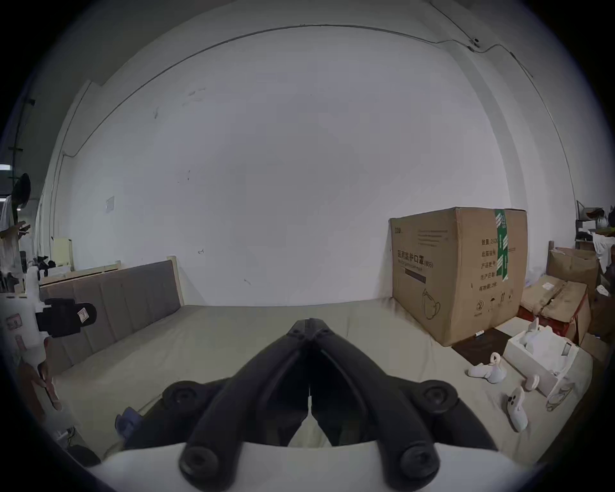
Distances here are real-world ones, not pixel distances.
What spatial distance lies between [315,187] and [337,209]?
0.615ft

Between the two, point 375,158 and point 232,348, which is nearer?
point 232,348

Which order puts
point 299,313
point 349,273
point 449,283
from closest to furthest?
point 449,283
point 299,313
point 349,273

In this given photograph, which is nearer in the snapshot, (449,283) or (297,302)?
(449,283)

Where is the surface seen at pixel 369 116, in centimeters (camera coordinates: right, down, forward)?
(42.5, -89.6, 99.8)

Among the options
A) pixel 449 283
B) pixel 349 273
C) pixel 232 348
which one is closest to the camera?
pixel 449 283

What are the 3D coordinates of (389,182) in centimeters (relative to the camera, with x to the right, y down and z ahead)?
(51.4, -40.4, 102.7)

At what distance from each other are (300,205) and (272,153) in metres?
0.397

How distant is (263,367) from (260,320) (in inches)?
36.88

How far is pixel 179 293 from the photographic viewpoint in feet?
3.714

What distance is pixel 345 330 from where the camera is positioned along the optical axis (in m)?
0.735

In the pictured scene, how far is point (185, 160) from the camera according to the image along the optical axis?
3.591 feet

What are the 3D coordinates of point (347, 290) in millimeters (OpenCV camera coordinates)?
(250, 275, 1088)

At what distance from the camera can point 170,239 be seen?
114.0cm

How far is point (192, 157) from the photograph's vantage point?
42.89 inches

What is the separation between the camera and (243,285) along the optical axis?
3.690 ft

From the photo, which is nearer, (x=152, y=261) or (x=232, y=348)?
(x=232, y=348)

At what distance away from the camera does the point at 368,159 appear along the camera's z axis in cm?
102.5

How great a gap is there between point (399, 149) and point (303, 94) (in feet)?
2.563

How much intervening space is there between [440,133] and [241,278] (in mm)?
1797

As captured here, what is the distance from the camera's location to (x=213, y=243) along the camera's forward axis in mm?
1120

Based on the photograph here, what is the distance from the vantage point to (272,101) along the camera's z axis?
3.380ft

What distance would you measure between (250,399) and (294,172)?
1137 millimetres
